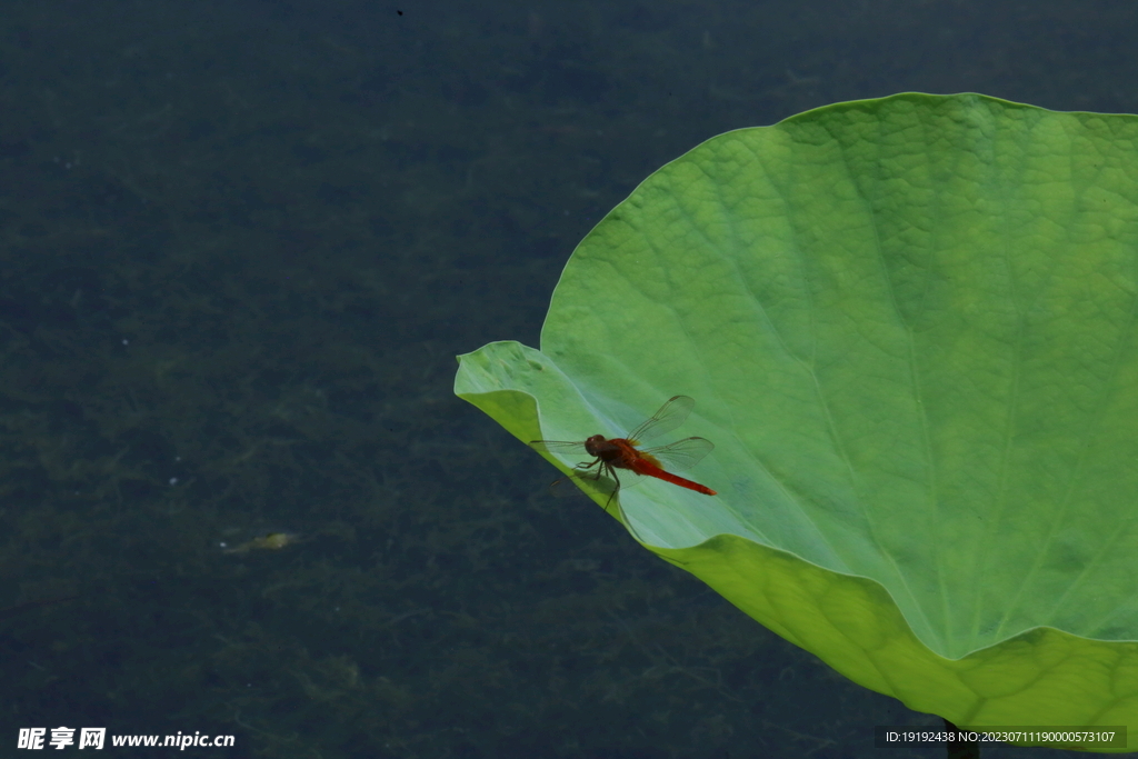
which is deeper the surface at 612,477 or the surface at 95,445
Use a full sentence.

Of the two, the surface at 612,477 and the surface at 95,445, the farther is the surface at 95,445.

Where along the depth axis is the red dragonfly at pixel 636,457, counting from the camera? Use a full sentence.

Looking through the camera, the red dragonfly at pixel 636,457 is about 20.8 inches away.

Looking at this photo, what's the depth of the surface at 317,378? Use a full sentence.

The surface at 317,378 appears at a camera distance of 31.2 inches.

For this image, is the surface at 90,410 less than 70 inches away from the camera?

Yes.

